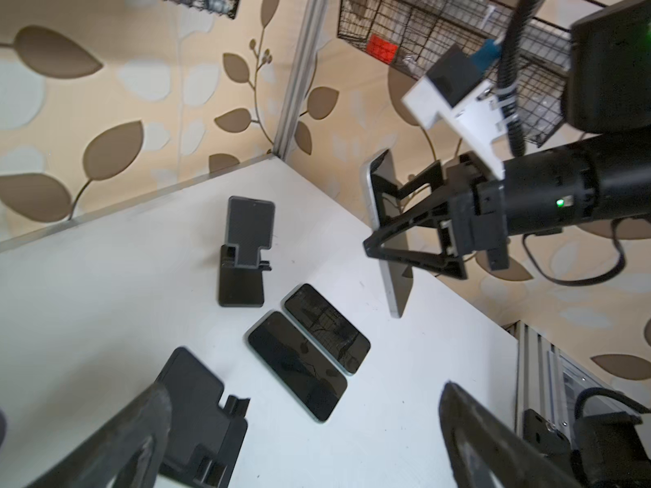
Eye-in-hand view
Question: I need to know which of the spot at column 121, row 415 and the spot at column 417, row 432 is farther from the camera.
Answer: the spot at column 417, row 432

Question: Estimate the camera's range to the spot at column 151, row 87. No need to be exact.
Answer: 0.41 m

Question: What is the Euclidean distance between the spot at column 121, row 415 and the spot at column 369, row 108? No need to be exact.
Answer: 0.68 m

Question: what is distance of the spot at column 68, row 258 to the camera
No need to be exact.
Answer: 0.36 m

Question: Compare the spot at column 369, row 108 with the spot at column 216, row 304: which one is closer to the camera?
Answer: the spot at column 216, row 304

